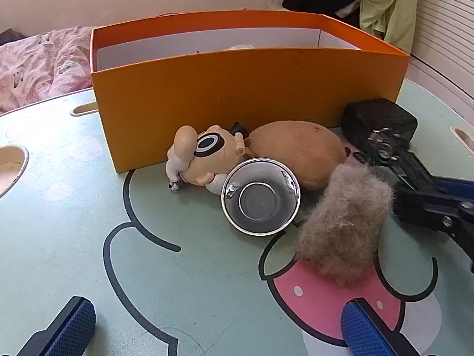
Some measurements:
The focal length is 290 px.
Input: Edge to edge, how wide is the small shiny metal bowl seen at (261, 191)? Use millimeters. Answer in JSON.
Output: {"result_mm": 36}
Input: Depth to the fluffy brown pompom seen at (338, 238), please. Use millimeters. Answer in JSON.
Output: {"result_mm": 113}
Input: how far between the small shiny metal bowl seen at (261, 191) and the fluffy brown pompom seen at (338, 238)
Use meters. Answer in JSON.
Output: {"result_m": 0.042}
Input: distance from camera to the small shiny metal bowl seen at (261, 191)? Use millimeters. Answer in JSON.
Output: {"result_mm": 136}
